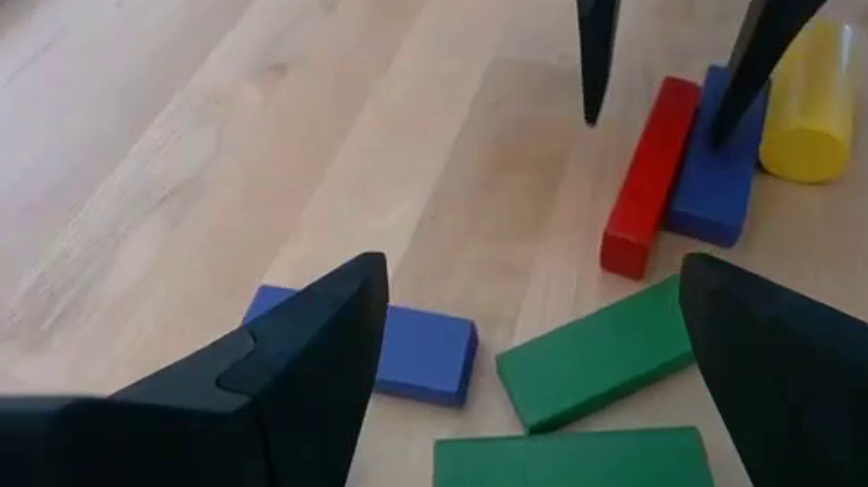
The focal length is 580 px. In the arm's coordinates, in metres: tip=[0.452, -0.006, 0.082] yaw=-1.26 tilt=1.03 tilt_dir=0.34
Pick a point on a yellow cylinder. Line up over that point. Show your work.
Yellow cylinder: pixel (808, 129)
Spot straight below the gripper: (526, 411)
Gap right in the picture ≈ 0.102 m
Gap up in the picture ≈ 0.086 m
Picture right, in the arm's axes = (cos(yaw), sin(yaw)) = (cos(-1.26), sin(-1.26)) = (0.306, -0.952)
Picture up, in the arm's axes = (-sin(yaw), cos(yaw)) = (0.952, 0.306)
Move = gap right · picture right + gap up · picture up = 0.102 · (0.306, -0.952) + 0.086 · (0.952, 0.306) = (0.113, -0.071) m
Target = tip + move = (0.452, -0.006) + (0.113, -0.071) = (0.565, -0.077) m
Length of the move = √(0.113² + (-0.071)²) = 0.133 m
Lined up before the move (within 0.02 m)? 0.133 ≥ 0.02, so no
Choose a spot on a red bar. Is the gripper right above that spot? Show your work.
Red bar: pixel (654, 172)
Spot straight below the gripper: (526, 411)
Gap right in the picture ≈ 0.048 m
Gap up in the picture ≈ 0.074 m
Picture right, in the arm's axes = (cos(yaw), sin(yaw)) = (cos(-1.26), sin(-1.26)) = (0.306, -0.952)
Picture up, in the arm's axes = (-sin(yaw), cos(yaw)) = (0.952, 0.306)
Move = gap right · picture right + gap up · picture up = 0.048 · (0.306, -0.952) + 0.074 · (0.952, 0.306) = (0.085, -0.023) m
Target = tip + move = (0.452, -0.006) + (0.085, -0.023) = (0.537, -0.029) m
Length of the move = √(0.085² + (-0.023)²) = 0.088 m
Lined up (within 0.02 m)? 0.088 ≥ 0.02, so no
